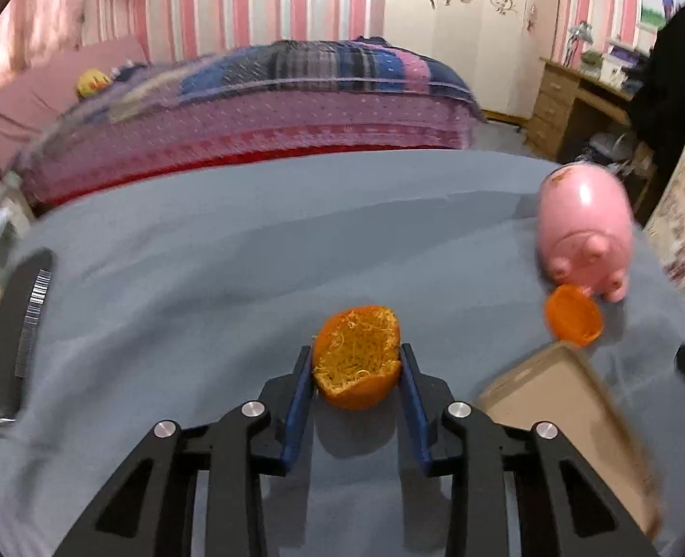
Between point column 477, row 53 and point column 516, row 238, the one lying at greater depth is point column 477, row 53.
Relative to the camera, point column 239, row 75 sits at a depth of 0.765 m.
Between point column 228, row 361 and point column 412, row 497, the object deeper in the scene is point column 228, row 361.
The image puts point column 394, row 283 at a depth of 0.160 m.
A string stretched from point column 516, row 238 to point column 243, row 239 would measure 0.185 m.
Point column 243, row 239 is at a depth of 0.164 m.
